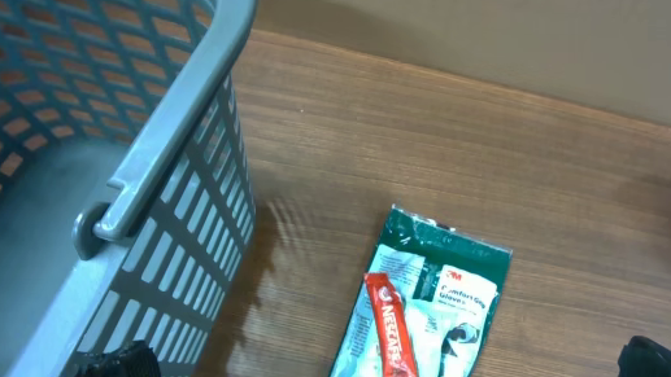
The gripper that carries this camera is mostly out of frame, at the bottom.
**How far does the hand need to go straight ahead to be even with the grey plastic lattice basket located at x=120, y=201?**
Roughly 7.2 centimeters ahead of the tips.

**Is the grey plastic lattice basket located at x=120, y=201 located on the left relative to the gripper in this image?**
yep

